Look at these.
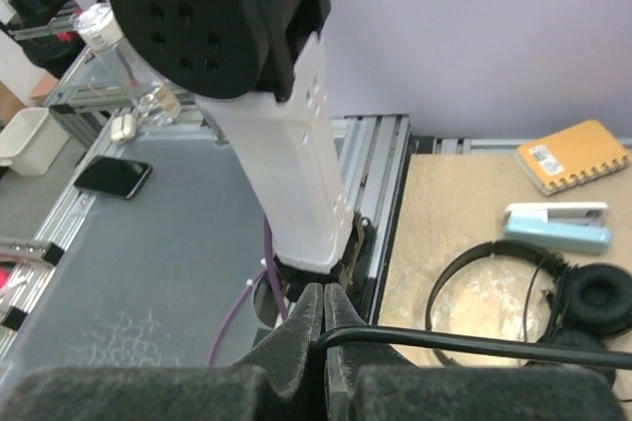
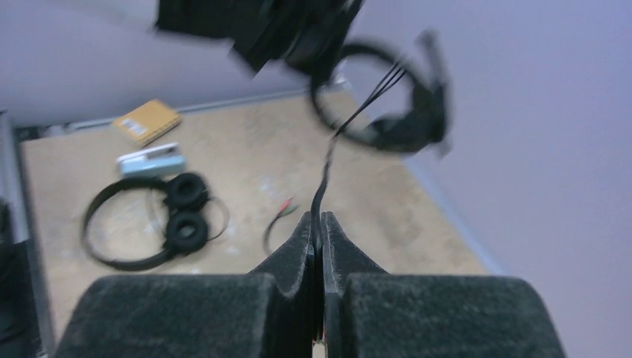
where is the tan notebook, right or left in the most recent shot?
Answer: Left
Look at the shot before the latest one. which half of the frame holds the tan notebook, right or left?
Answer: Right
